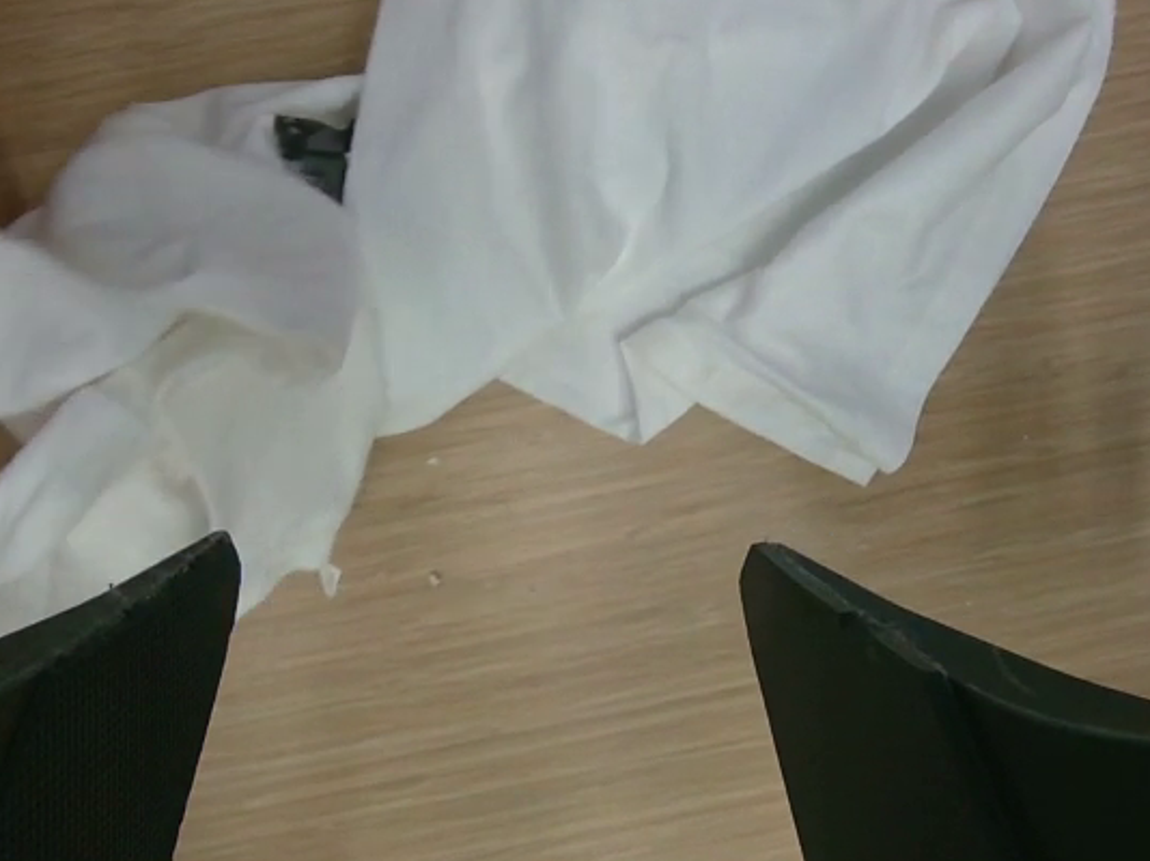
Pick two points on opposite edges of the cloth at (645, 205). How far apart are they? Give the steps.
Physical size ≈ 29.0 cm
Edges: (349, 205), (1041, 205)
Size in pixels = 1041 - 349 = 692 px
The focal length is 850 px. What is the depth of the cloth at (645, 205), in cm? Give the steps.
Distance = focal length · physical size / size in pixels = 850 · 29.0 / 692 = 35.6 cm
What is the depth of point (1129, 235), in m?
0.363
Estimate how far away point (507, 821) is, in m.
0.413
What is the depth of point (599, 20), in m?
0.317
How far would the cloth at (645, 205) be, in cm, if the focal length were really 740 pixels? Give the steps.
Distance = focal length · physical size / size in pixels = 740 · 29.0 / 692 = 31.0 cm
